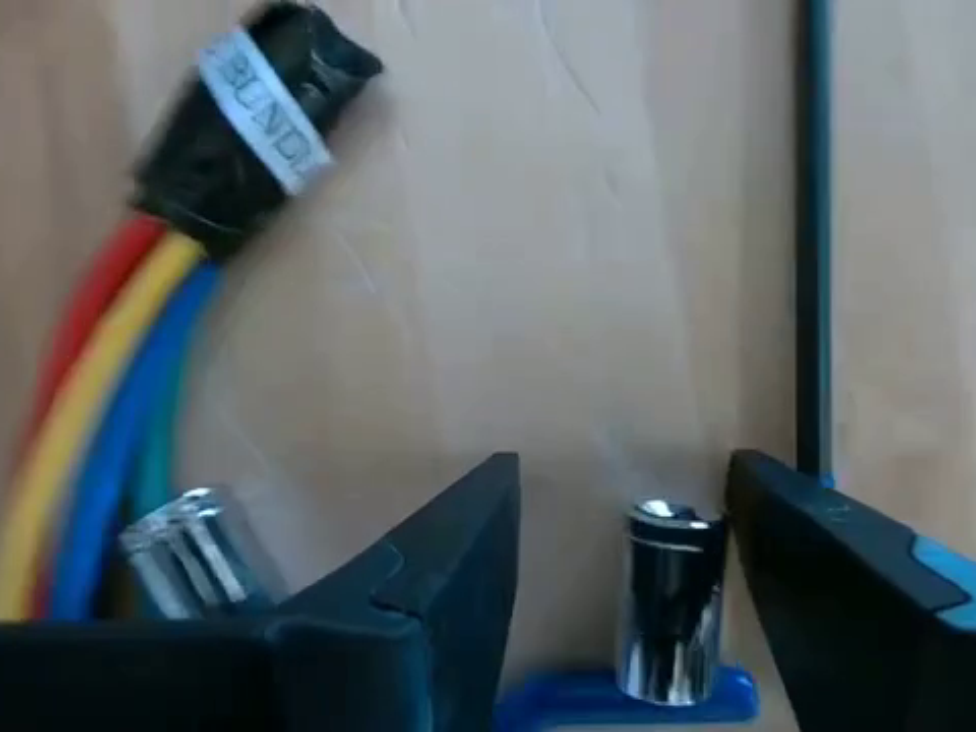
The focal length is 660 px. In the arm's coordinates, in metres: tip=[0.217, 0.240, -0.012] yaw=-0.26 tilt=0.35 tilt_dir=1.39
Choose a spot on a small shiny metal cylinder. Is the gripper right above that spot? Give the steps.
Small shiny metal cylinder: pixel (667, 657)
Where the gripper would land: (634, 482)
Error right in the image ≈ 0.004 m
Error up in the image ≈ -0.025 m
Image right, in the arm's axes = (cos(yaw), sin(yaw)) = (cos(-0.26), sin(-0.26)) = (0.966, -0.257)
Image up, in the arm's axes = (-sin(yaw), cos(yaw)) = (0.257, 0.966)
Move = error right × image right + error up × image up = 0.004 × (0.966, -0.257) + (-0.025) × (0.257, 0.966) = (-0.003, -0.025) m
Target = tip + move = (0.217, 0.240) + (-0.003, -0.025) = (0.214, 0.215) m
Distance to move = √((-0.003)² + (-0.025)²) = 0.025 m
Lined up (within 0.02 m)? 0.025 ≥ 0.02, so no
